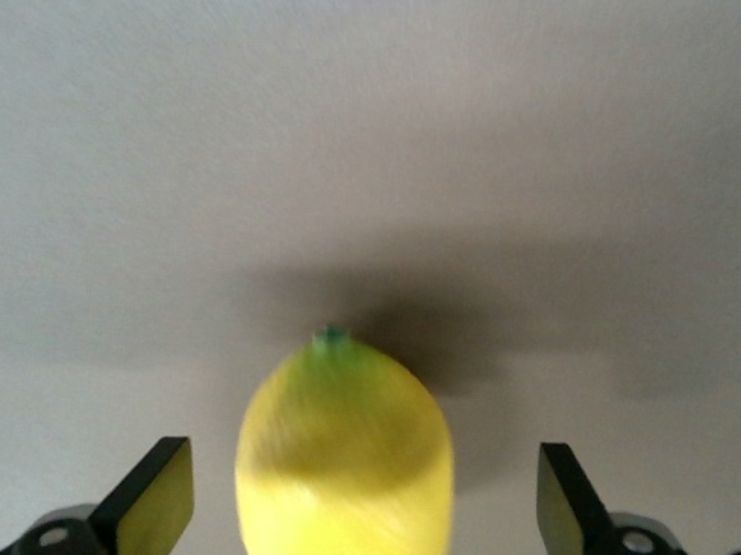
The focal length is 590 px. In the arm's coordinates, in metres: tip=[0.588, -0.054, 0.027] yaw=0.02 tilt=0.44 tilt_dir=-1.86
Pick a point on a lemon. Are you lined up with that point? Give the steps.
Lemon: pixel (343, 478)
Where the gripper would land: (366, 471)
Error right in the picture: about -0.001 m
Error up in the picture: about 0.019 m
Picture right, in the arm's axes = (cos(yaw), sin(yaw)) = (cos(0.02), sin(0.02)) = (1.000, 0.020)
Picture up, in the arm's axes = (-sin(yaw), cos(yaw)) = (-0.020, 1.000)
Move = error right * picture right + error up * picture up = -0.001 * (1.000, 0.020) + 0.019 * (-0.020, 1.000) = (-0.001, 0.019) m
Goal = tip + move = (0.588, -0.054) + (-0.001, 0.019) = (0.587, -0.035) m
Distance to move = sqrt((-0.001)^2 + 0.019^2) = 0.019 m
Lined up (within 0.02 m)? 0.019 < 0.02, so yes
